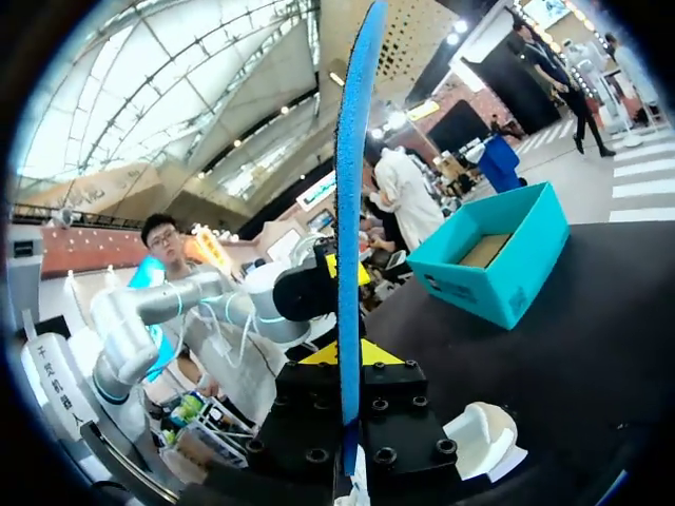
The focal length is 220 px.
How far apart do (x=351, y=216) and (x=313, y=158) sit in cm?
752.8

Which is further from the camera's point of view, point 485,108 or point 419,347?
point 485,108

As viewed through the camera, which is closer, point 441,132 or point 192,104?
point 192,104

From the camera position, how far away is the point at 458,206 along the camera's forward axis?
4.03 m

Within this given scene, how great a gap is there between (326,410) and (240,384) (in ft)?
3.02

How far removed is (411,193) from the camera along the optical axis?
1405mm

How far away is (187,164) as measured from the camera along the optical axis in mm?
4021

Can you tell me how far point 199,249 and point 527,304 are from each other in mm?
5529

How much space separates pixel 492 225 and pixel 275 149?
7014 mm

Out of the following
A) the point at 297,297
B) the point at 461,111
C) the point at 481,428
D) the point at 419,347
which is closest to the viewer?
the point at 481,428

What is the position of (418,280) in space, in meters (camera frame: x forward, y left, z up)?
(0.815, -0.249, -0.081)

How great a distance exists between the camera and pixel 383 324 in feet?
2.37

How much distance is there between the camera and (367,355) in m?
0.10

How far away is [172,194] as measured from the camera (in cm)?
415.6

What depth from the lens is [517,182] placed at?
7.773 feet

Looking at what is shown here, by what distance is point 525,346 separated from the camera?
0.26m

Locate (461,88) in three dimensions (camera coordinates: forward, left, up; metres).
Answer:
(4.414, -3.156, 4.973)

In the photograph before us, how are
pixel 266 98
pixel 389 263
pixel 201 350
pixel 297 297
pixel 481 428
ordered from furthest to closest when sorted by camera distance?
1. pixel 266 98
2. pixel 389 263
3. pixel 201 350
4. pixel 297 297
5. pixel 481 428

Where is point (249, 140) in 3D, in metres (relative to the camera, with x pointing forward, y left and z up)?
(5.037, 2.848, 3.287)

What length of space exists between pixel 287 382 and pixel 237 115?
19.930ft

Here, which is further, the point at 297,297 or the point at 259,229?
the point at 259,229

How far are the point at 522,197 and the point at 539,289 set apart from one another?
24.1 cm

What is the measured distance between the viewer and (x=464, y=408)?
255 mm
